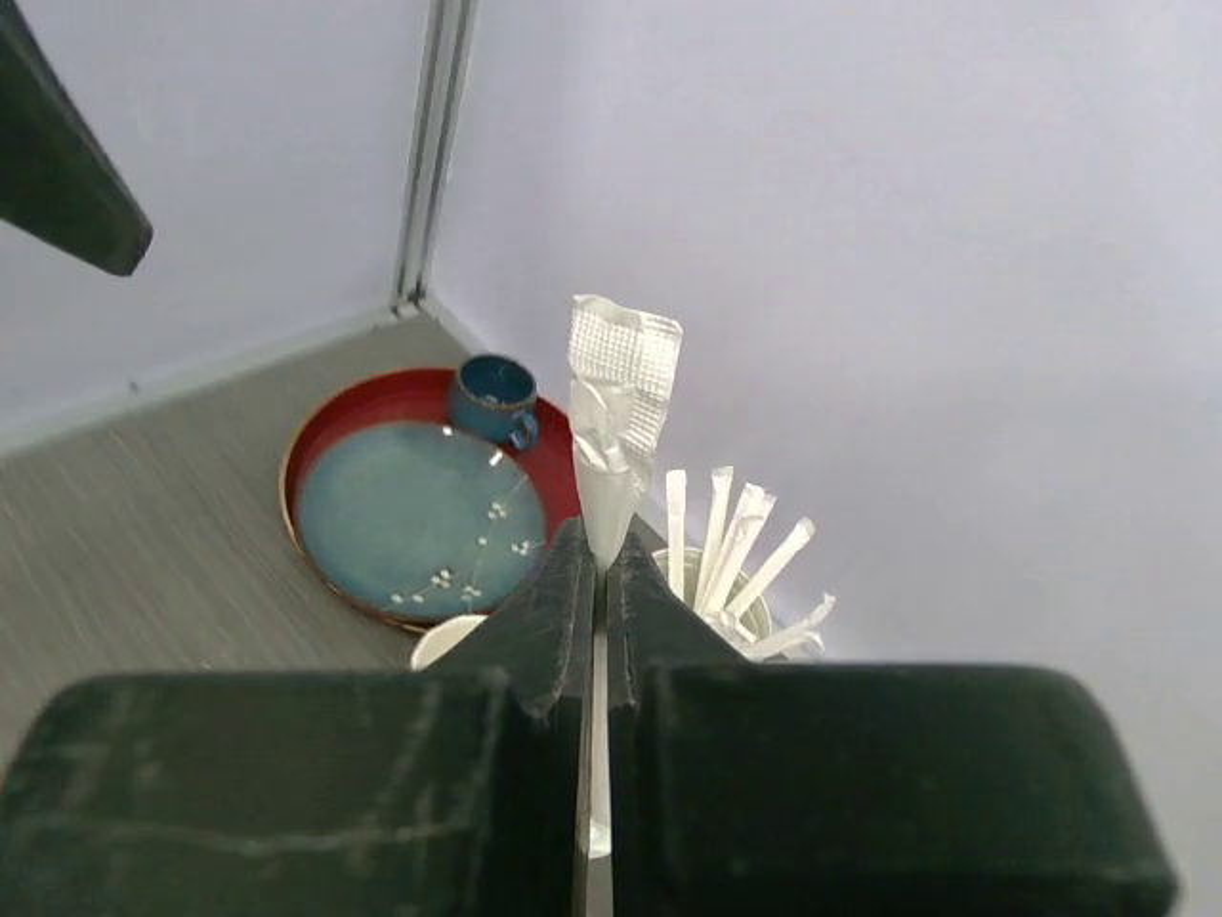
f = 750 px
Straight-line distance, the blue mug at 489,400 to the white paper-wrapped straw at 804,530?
A string stretched from the blue mug at 489,400 to the white paper-wrapped straw at 804,530 would measure 14.0 inches.

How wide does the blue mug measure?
Measured across, the blue mug comes to 3.2 inches.

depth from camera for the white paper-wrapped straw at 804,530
The range from the camera to the white paper-wrapped straw at 804,530 is 20.7 inches.

